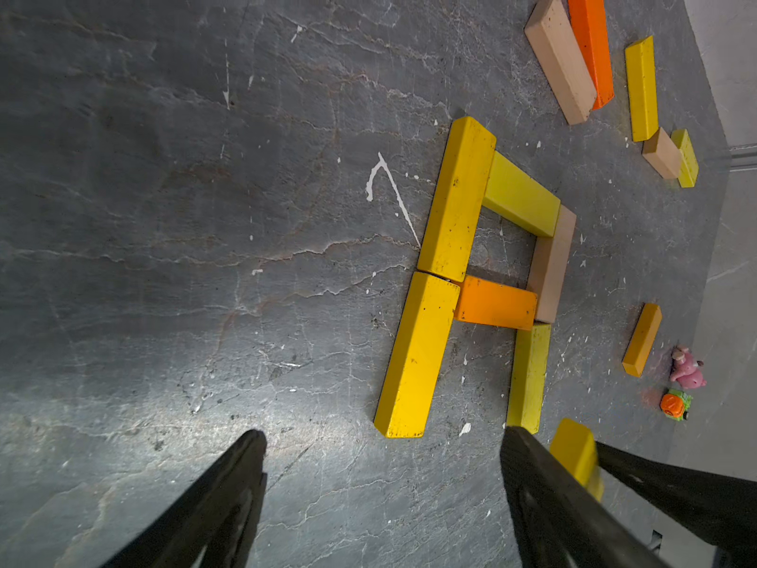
- how far forward must the claw go to be level with the orange bar at (496,306)
Reply in plain English.
- The approach depth from the fingertips to the orange bar at (496,306) is about 126 millimetres.
- Along the gripper's forward direction, how far do the fingertips have left to the tan bar at (554,266)? Reply in plain English.
- Depth-wise, along the approach, the tan bar at (554,266) lies in front of the fingers by 169 millimetres.
- How far forward until the jaws are level with the amber block at (643,339)? Reply in plain English.
- Ignoring sideways offset, the amber block at (643,339) is ahead of the fingertips along the approach axis by 257 millimetres.
- Is the arm lined up on the orange bar at (496,306), give or take 37 millimetres? Answer yes or no.
- No
